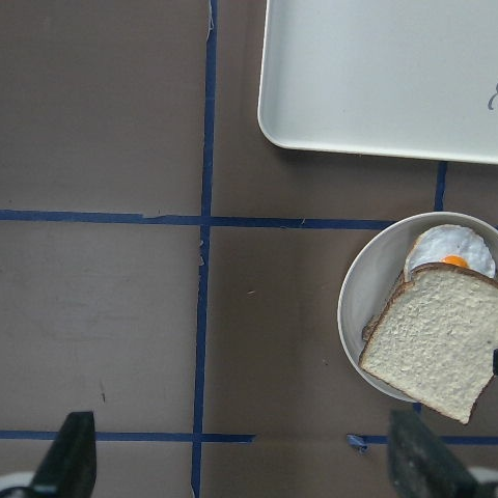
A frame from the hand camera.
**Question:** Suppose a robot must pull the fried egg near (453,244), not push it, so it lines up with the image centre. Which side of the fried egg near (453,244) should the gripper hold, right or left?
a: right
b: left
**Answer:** b

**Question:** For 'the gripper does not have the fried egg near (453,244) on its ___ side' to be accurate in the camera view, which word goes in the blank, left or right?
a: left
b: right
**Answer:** a

